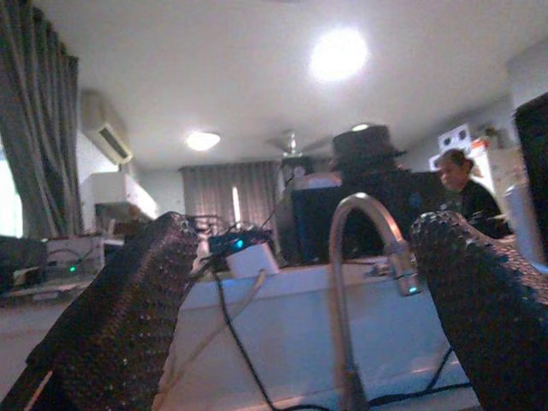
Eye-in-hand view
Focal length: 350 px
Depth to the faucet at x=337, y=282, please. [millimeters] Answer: I'd say 507 mm.
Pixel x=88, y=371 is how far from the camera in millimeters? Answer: Looks like 57 mm.
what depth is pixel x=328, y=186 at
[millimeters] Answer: Estimated at 694 mm.
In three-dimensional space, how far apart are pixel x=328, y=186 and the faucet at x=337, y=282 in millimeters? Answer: Roughly 242 mm.
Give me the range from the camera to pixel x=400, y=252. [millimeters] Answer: The camera is 337 mm from pixel x=400, y=252.
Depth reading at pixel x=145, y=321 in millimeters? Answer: 69 mm, roughly.
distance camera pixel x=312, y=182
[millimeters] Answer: That's 699 mm.
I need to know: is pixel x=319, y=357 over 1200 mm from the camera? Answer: no
